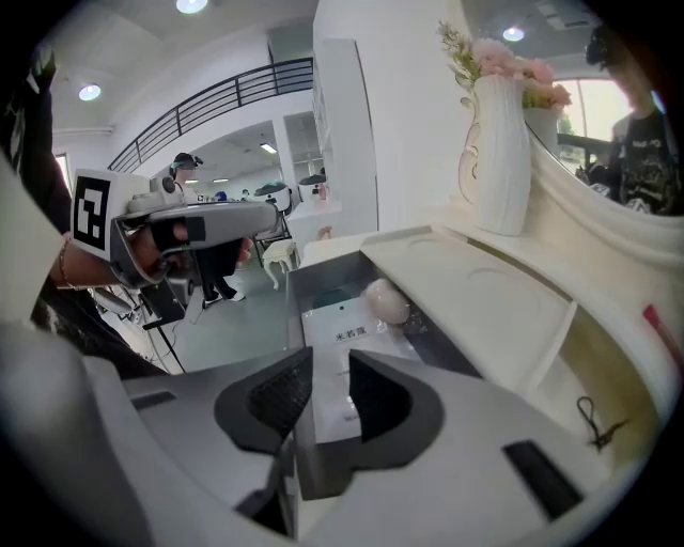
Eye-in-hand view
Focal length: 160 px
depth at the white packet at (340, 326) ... 194 mm.
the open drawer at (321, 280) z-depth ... 250 mm.
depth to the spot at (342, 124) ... 740 mm.
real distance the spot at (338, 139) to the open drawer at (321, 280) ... 956 mm.
